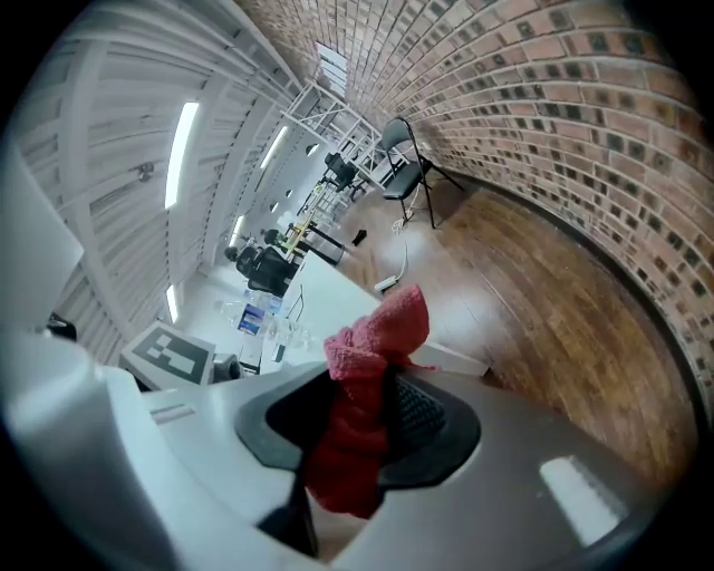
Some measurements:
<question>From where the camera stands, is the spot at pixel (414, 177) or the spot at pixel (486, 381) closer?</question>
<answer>spot at pixel (486, 381)</answer>
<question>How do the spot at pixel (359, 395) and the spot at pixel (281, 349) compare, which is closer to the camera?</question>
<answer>spot at pixel (359, 395)</answer>
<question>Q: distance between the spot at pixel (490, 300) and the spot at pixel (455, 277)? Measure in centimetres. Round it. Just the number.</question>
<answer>27</answer>
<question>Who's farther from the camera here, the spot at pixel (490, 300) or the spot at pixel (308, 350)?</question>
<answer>spot at pixel (490, 300)</answer>
